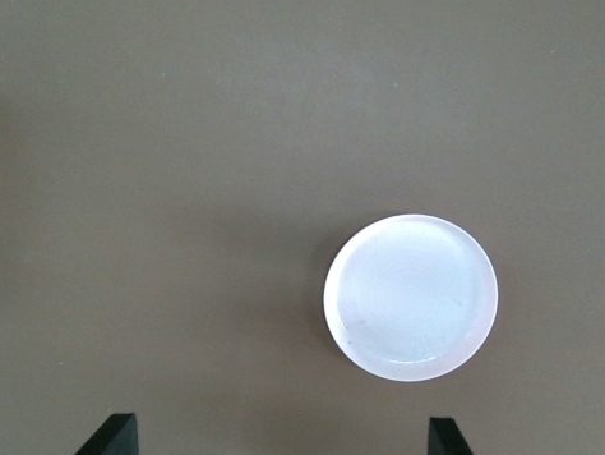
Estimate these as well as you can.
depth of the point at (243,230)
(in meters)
0.540
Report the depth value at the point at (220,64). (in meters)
0.517
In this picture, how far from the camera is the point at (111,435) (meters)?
0.133
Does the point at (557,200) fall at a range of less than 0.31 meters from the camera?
No
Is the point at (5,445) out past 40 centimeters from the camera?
Yes
